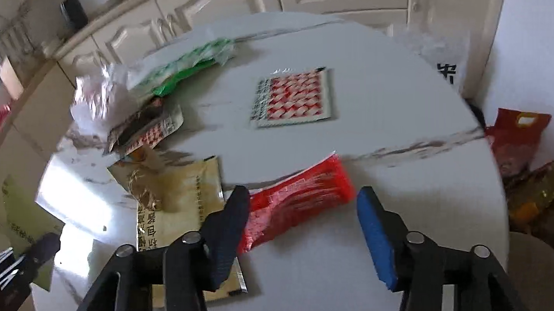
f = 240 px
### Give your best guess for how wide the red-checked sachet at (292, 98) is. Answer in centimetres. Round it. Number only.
7

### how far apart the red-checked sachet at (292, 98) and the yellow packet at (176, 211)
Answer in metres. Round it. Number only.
0.14

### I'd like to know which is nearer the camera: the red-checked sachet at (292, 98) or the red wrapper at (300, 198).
red wrapper

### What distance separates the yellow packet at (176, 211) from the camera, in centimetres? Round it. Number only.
15

